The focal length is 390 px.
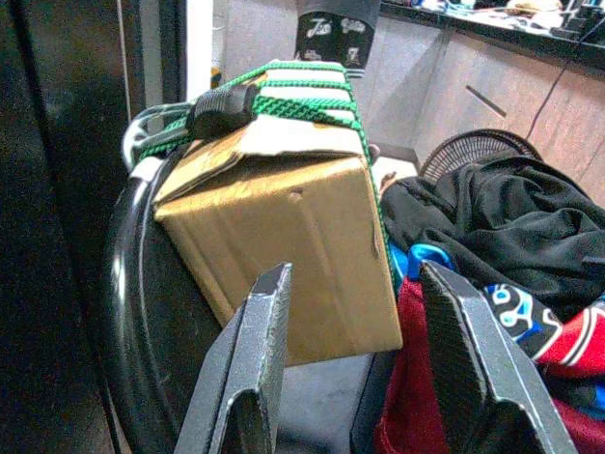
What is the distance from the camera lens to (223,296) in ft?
0.767

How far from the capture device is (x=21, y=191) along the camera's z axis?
0.679 ft

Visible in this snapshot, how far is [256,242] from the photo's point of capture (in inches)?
8.30

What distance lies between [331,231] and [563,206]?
23.9cm

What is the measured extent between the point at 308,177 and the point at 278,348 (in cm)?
12.2

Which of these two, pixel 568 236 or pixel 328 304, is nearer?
pixel 328 304

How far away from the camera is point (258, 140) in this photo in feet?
0.671

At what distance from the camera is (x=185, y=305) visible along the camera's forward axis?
0.218 m

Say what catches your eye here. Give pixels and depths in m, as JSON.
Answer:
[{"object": "cardboard box", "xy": [285, 247], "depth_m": 0.213}]

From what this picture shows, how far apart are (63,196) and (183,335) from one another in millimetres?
117

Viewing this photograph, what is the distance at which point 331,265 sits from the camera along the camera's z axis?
223mm

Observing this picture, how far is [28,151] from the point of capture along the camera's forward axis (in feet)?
0.684

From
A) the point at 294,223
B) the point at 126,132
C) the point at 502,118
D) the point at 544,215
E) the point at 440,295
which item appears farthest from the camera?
the point at 502,118

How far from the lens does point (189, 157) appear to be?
0.240 metres

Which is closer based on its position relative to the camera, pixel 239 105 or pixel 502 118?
pixel 239 105

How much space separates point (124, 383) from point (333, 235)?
0.394 feet

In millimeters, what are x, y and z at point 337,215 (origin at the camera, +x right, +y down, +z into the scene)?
(19, -6, 205)

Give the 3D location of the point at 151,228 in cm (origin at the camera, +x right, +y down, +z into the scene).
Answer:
(-7.8, 0.1, 20.4)
